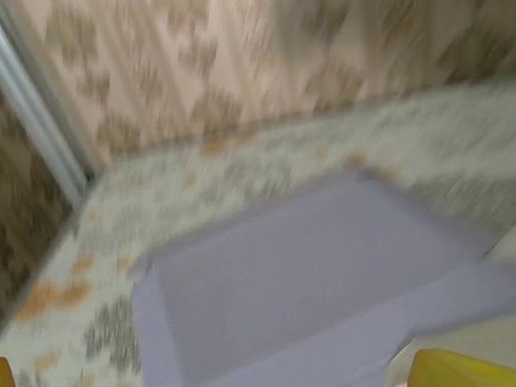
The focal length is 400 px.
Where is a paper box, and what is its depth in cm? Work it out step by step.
Position in the image: (275, 312)
Endpoints: (136, 324), (459, 320)
Span in pixels = √((459 − 136)² + (324 − 320)²) = 323 px
Physical span ≈ 20.8 cm
Distance = focal length × physical span ÷ span in pixels = 400 × 20.8 ÷ 323 = 25.8 cm
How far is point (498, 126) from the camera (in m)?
0.35
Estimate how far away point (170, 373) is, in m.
0.25
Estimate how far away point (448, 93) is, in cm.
41.7
